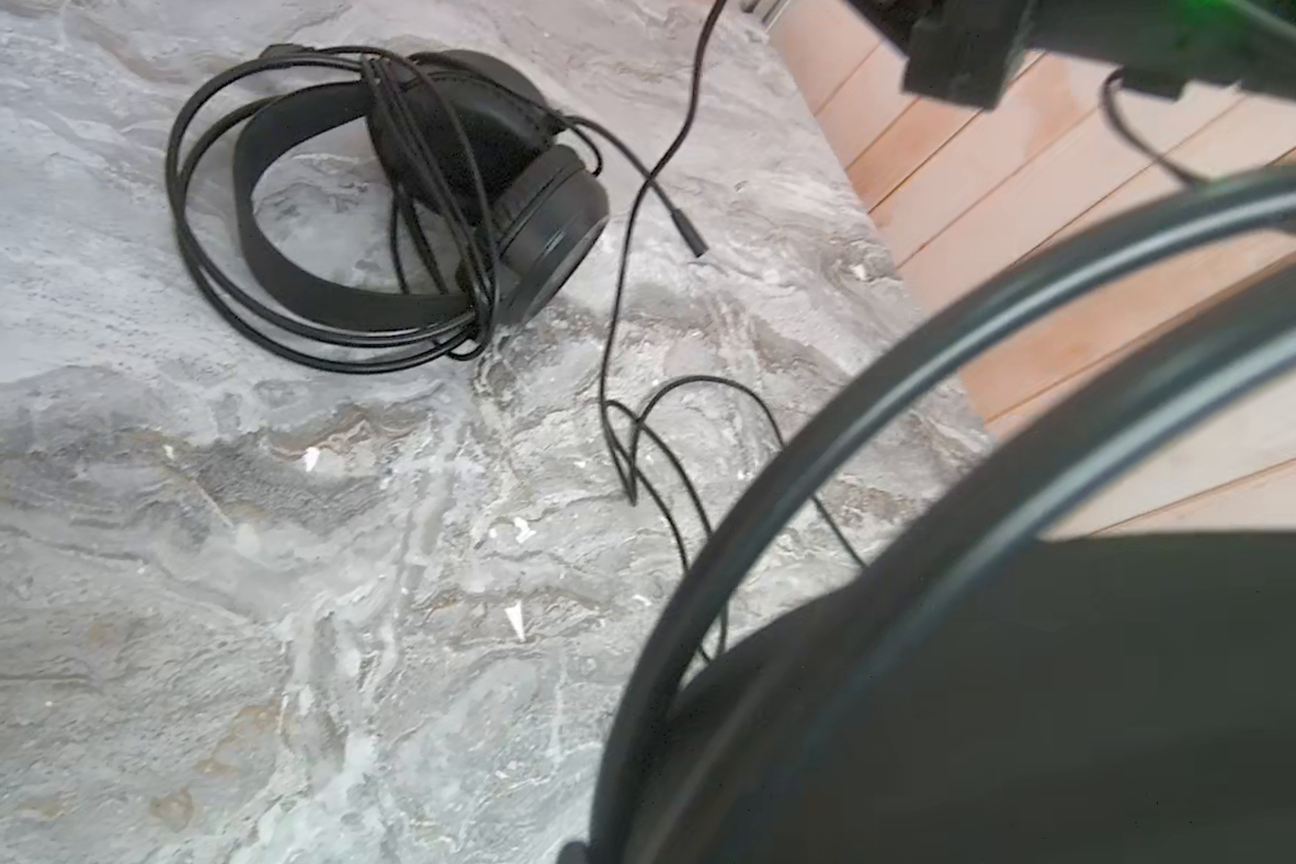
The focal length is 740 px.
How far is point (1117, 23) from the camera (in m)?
0.203
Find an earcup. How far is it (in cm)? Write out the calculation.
Position in the image: (556, 206)
Endpoints: (500, 194), (573, 267)
Apparent size = √((573 − 500)² + (267 − 194)²) = 103 px
True size ≈ 5.3 cm
Depth = focal length × true size ÷ apparent size = 740 × 5.3 ÷ 103 = 38.1 cm
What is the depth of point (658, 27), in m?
0.709
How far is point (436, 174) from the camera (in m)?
0.397
